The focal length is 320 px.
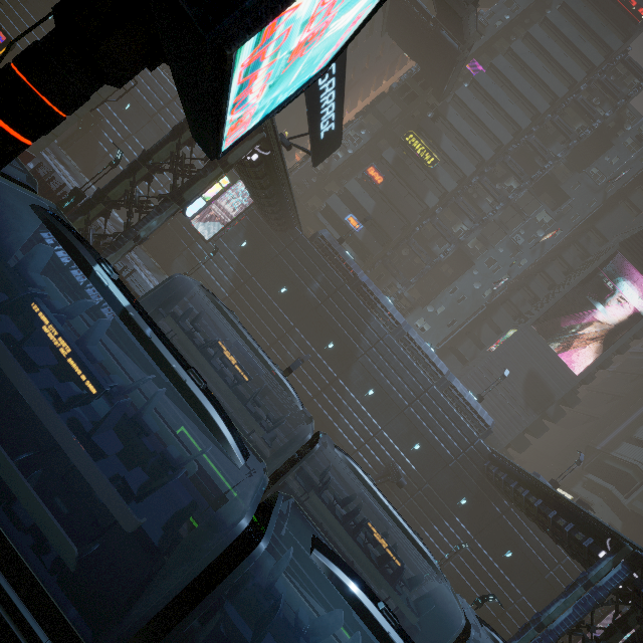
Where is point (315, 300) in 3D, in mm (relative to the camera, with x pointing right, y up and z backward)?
(-500, 1865, -29109)

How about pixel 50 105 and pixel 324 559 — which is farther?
pixel 324 559

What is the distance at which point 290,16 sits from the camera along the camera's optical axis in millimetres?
1123

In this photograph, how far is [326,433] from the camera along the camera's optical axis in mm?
28594

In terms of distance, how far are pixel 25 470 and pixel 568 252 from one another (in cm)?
5440

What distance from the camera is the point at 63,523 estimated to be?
6207mm

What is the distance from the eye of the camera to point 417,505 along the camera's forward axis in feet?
91.4

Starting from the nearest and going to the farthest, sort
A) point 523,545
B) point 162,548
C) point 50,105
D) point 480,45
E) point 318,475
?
1. point 50,105
2. point 162,548
3. point 318,475
4. point 523,545
5. point 480,45

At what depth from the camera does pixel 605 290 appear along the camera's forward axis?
55562 millimetres

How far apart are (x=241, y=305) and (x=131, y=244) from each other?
12992 millimetres

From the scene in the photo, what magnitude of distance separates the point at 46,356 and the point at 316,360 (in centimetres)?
2368

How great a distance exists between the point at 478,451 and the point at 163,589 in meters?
29.0

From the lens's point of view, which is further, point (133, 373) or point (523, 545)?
point (523, 545)

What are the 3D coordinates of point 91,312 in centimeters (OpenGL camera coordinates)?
(-1057, 39, -1480)

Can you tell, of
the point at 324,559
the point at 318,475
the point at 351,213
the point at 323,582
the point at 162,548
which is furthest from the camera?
the point at 351,213

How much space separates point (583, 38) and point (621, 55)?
5911mm

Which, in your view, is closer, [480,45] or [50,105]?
[50,105]

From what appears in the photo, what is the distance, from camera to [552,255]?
146 feet

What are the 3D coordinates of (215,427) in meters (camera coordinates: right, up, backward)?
(-1.91, -1.91, -5.80)

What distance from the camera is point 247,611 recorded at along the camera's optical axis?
607 cm

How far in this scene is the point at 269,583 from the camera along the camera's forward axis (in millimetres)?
6223

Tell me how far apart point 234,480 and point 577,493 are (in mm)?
60349

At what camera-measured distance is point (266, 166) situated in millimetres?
18844
